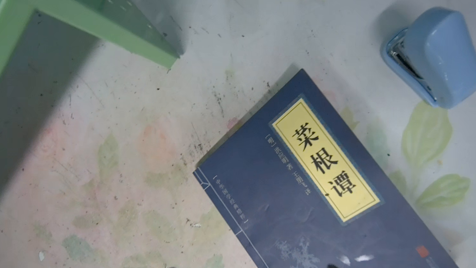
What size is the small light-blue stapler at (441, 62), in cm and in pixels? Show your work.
Physical span ≈ 5.5 cm
Opposite edges: (412, 23), (467, 97)
Span in pixels = sqrt((467 - 412)^2 + (97 - 23)^2) = 92 px
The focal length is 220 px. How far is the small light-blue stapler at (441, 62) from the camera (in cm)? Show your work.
Distance = focal length * physical span / span in pixels = 220 * 5.5 / 92 = 13.2 cm
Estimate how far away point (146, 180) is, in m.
0.230
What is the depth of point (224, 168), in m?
0.194
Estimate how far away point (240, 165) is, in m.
0.190
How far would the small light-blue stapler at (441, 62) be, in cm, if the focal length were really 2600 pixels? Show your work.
Distance = focal length * physical span / span in pixels = 2600 * 5.5 / 92 = 155.4 cm
